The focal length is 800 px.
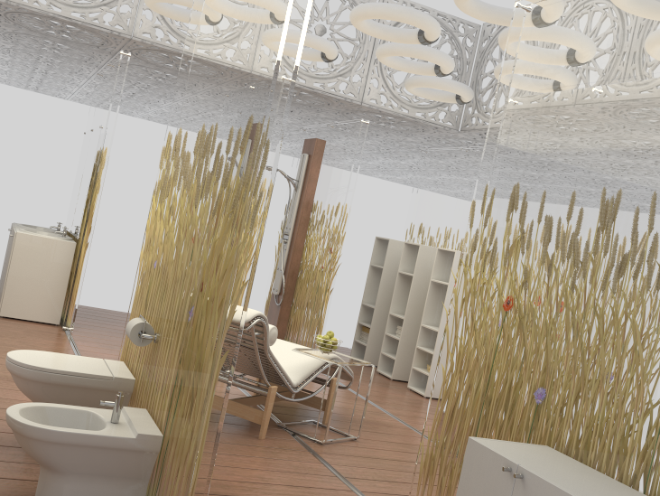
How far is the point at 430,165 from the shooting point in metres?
9.33

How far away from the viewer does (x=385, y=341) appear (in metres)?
8.83

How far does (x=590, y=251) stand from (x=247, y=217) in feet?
4.24

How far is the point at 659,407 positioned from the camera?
2621 millimetres

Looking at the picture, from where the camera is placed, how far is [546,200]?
3.33m

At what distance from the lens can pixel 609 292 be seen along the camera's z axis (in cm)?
292

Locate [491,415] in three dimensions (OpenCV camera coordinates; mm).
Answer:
(679, 702, 3393)

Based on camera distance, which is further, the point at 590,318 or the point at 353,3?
the point at 353,3

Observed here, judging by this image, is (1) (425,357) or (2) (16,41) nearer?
(1) (425,357)

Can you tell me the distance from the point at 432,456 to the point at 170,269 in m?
1.50

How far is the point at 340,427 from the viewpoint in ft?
19.1

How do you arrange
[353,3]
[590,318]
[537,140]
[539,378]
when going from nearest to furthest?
1. [590,318]
2. [539,378]
3. [537,140]
4. [353,3]

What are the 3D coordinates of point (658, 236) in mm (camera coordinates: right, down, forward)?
(1117, -40, 2761)

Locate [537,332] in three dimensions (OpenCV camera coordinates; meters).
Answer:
(0.83, 0.34, 3.23)

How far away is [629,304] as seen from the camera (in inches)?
111

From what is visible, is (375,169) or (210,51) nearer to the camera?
(210,51)

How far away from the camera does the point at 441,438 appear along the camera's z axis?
12.1 ft

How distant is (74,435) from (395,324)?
5970 mm

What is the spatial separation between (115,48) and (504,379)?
247 inches

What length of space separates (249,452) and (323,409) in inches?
48.7

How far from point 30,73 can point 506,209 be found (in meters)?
9.85

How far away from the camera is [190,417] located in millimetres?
2993

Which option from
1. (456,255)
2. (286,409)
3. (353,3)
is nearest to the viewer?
(286,409)
